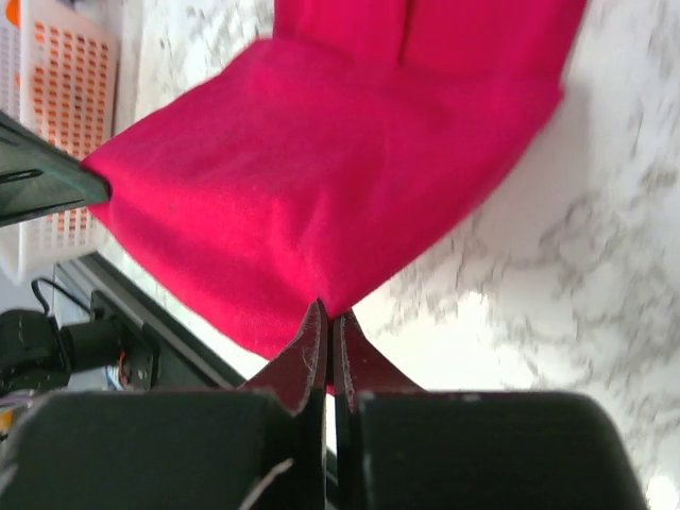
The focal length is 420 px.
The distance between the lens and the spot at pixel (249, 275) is 7.1 inches.
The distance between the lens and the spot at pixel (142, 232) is 8.7 inches.
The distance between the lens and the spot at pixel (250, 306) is 6.8 inches.
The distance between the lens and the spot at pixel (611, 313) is 7.1 inches.
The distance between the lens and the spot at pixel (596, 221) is 7.2 inches.
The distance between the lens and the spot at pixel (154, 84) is 17.8 inches.
